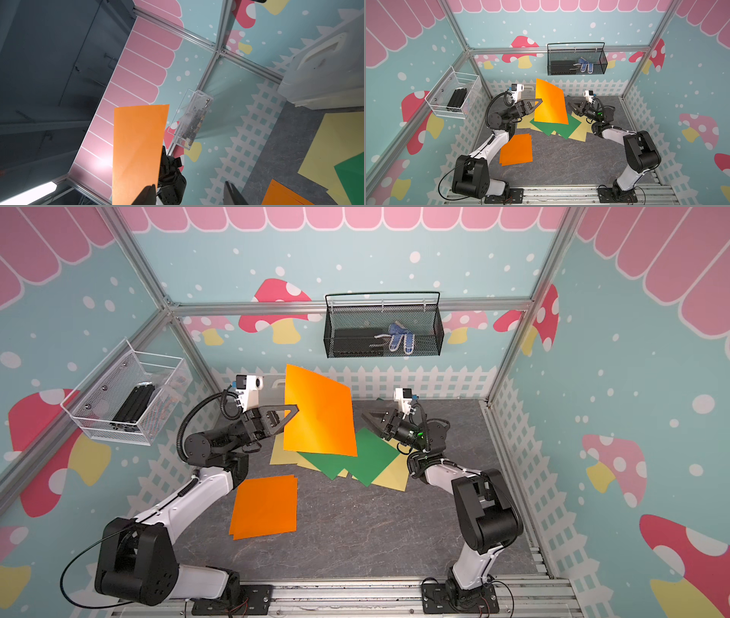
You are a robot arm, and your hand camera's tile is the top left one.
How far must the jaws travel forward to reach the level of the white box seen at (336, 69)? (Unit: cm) Something like 23.0 cm.
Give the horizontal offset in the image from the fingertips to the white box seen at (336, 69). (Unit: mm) I'd say 305 mm to the right.
